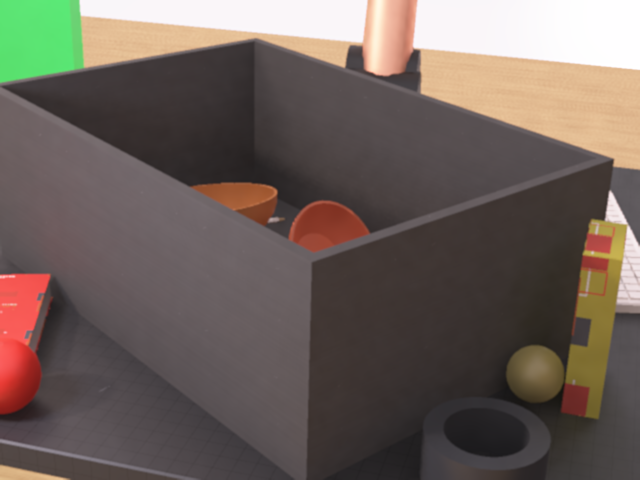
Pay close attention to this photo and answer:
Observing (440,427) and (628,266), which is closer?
(440,427)

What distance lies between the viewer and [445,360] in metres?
1.031

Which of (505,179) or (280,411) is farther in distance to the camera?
(505,179)

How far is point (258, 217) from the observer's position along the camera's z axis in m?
1.279

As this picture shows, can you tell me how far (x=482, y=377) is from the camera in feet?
3.550

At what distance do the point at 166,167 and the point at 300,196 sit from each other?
7.40 inches

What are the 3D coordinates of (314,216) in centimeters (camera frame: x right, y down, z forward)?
(-0.7, -2.8, 128.8)

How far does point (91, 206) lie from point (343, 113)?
39.0 cm

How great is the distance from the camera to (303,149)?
1479 mm

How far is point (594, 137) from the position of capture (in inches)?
176.46

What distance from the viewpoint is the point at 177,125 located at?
57.68 inches

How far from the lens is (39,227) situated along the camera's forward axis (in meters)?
1.260

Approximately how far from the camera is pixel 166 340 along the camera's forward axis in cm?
109.0

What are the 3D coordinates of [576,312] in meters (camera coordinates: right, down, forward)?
(0.242, 0.068, 1.030)

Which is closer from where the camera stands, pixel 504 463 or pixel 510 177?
pixel 504 463

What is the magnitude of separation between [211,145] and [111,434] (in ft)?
1.916

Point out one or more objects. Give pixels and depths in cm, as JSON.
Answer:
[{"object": "box", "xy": [594, 318], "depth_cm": 102.7}, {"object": "ball", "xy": [535, 374], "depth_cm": 106.0}]

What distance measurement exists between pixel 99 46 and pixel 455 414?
4.911 metres
